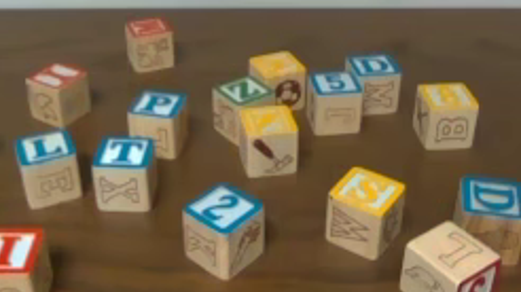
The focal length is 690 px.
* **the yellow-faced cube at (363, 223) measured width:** 3.8 centimetres
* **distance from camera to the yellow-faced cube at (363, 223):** 34.0 centimetres
